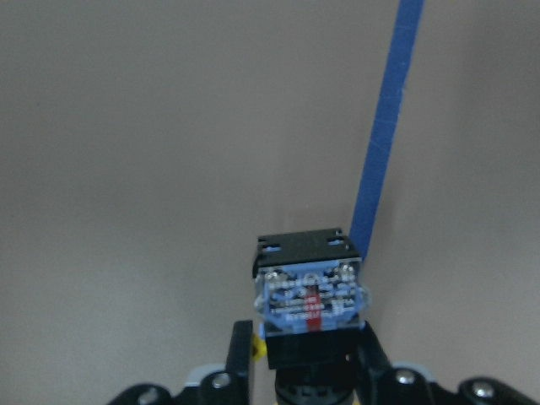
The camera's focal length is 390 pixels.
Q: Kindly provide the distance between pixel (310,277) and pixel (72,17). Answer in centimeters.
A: The distance of pixel (310,277) from pixel (72,17) is about 14.5 centimeters.
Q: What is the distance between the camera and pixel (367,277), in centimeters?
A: Relative to the camera, pixel (367,277) sits at a depth of 17.8 centimeters.
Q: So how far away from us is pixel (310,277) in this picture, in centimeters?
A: The distance between the lens and pixel (310,277) is 12.8 centimeters.
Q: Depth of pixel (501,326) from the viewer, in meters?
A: The distance between the lens and pixel (501,326) is 0.180 meters.
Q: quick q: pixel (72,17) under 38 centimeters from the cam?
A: Yes.
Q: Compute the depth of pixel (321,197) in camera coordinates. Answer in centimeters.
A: Pixel (321,197) appears at a camera distance of 17.3 centimeters.
